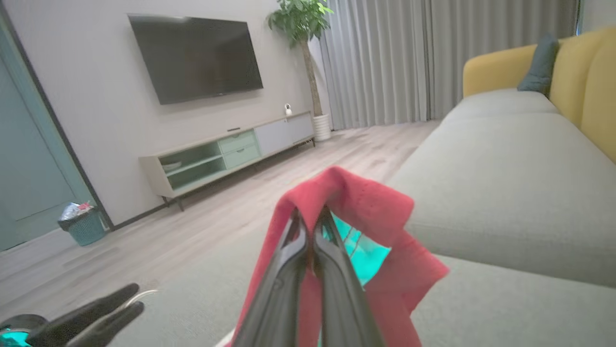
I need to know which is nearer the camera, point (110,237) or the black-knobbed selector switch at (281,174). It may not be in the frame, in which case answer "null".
null

